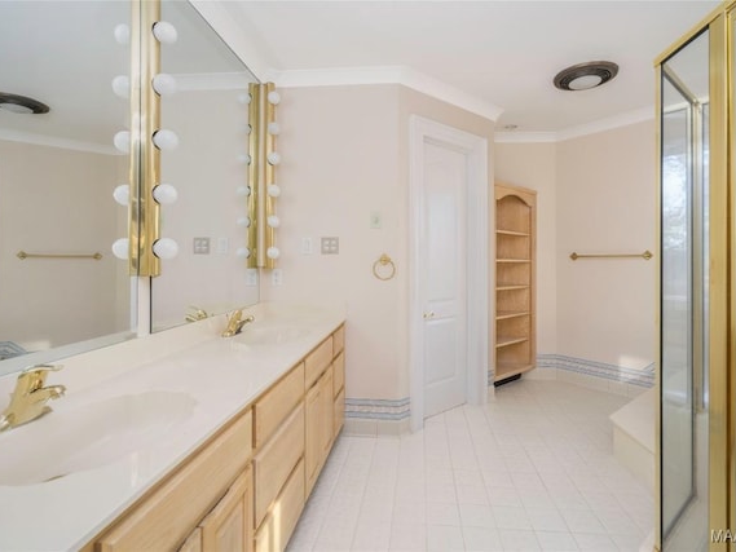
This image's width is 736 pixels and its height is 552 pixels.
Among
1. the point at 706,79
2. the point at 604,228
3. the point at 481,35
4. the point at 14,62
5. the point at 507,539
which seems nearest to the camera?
the point at 14,62

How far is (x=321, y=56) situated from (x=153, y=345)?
1.89 meters

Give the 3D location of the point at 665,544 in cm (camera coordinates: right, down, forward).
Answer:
(114, 103, 130)

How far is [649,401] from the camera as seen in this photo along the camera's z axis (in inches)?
94.1

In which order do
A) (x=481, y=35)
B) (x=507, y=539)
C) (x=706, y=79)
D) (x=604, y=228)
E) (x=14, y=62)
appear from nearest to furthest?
1. (x=14, y=62)
2. (x=706, y=79)
3. (x=507, y=539)
4. (x=481, y=35)
5. (x=604, y=228)

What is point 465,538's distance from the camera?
4.77 ft

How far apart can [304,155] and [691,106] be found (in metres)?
1.96

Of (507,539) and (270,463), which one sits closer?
(270,463)

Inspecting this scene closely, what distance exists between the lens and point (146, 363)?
1.31 meters

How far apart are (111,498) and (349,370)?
6.04 ft

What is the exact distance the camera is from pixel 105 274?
1203 mm

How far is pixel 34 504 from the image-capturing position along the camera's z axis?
1.75ft

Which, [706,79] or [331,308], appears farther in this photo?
[331,308]

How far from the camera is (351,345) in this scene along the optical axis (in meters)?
2.35

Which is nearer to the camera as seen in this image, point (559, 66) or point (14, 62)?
point (14, 62)

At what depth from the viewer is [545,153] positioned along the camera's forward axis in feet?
11.2

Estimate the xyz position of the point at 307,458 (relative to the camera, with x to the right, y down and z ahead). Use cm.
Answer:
(-26, 79, 152)

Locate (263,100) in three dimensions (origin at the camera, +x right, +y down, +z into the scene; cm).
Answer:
(-66, -112, 225)

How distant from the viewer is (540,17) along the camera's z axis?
1.79 m

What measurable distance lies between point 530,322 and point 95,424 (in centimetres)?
328

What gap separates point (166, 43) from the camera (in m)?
1.34

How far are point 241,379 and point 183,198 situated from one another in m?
0.95

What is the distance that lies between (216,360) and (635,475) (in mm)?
2208
